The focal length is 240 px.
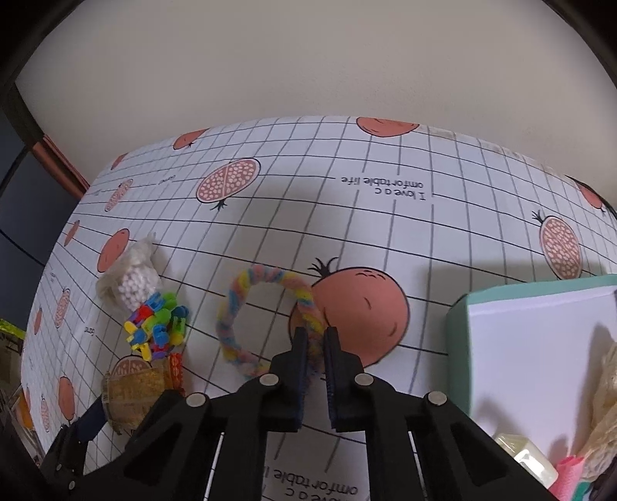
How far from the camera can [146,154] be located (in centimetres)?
32.8

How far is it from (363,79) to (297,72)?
0.255ft

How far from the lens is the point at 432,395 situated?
0.207ft

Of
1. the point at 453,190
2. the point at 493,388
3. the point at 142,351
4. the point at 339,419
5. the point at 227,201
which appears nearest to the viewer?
the point at 339,419

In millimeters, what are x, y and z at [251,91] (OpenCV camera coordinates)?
(-81, -238, 238)

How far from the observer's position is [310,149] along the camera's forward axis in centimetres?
21.1

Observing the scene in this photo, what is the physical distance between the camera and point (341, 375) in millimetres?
81

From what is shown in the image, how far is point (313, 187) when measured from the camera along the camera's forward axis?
0.610 ft

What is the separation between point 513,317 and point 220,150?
0.332m

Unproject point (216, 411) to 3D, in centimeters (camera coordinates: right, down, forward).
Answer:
(-3.0, 4.4, 6.1)

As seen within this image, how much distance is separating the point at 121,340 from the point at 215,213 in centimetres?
15.1

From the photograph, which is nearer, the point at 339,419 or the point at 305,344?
the point at 339,419

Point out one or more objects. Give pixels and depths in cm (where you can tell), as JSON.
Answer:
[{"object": "pale block", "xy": [524, 454]}, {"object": "pastel twisted ring", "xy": [239, 293]}, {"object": "teal box", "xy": [459, 339], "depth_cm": 9.7}]

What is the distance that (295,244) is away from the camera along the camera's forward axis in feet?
0.539

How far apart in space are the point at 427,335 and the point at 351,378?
66 millimetres

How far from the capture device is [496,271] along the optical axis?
12.5 centimetres

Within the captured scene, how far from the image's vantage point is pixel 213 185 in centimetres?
21.8
